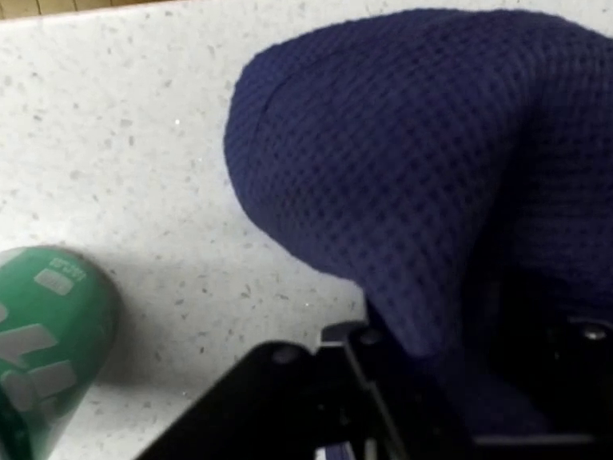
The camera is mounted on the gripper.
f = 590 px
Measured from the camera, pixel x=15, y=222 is 23 centimetres away.
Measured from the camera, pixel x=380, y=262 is 13 centimetres away.
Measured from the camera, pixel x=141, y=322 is 24 centimetres away.
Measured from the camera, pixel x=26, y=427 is 16 centimetres away.
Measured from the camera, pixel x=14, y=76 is 22 centimetres away.
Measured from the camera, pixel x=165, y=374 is 25 centimetres away.
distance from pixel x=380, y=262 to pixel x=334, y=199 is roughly 2 centimetres
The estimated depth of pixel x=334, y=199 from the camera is 14 centimetres.
